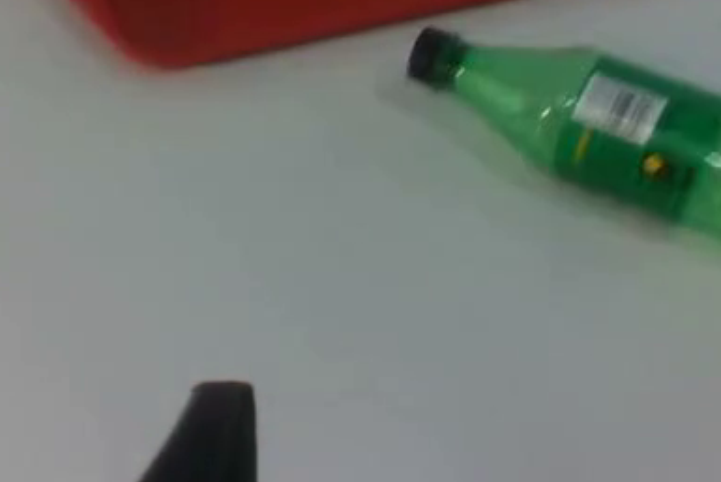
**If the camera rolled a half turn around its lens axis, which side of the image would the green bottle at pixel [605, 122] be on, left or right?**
left

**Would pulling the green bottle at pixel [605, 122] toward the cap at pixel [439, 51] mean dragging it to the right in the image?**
no

